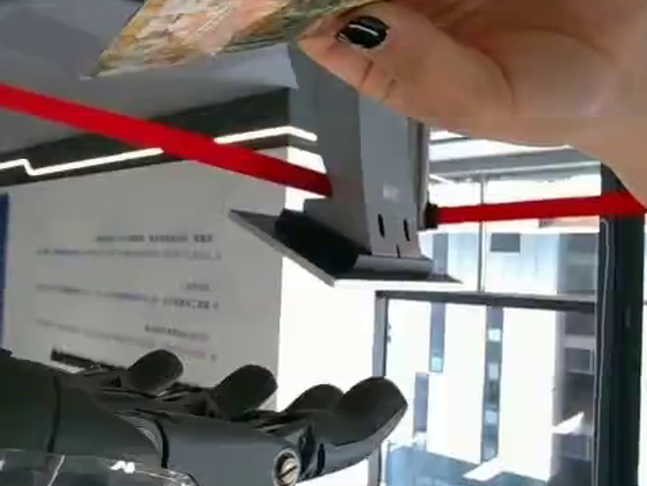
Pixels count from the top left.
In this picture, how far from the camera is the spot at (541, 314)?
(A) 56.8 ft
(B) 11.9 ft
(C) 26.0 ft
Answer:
(B)
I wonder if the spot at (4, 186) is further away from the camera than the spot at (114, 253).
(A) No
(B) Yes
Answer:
(B)
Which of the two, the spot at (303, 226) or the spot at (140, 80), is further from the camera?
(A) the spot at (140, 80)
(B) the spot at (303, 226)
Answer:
(A)
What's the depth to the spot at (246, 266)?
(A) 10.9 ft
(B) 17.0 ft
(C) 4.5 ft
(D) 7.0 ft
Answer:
(A)
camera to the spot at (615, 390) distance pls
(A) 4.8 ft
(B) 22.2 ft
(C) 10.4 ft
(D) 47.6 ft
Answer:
(C)
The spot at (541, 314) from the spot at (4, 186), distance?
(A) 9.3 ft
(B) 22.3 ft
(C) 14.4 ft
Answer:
(C)
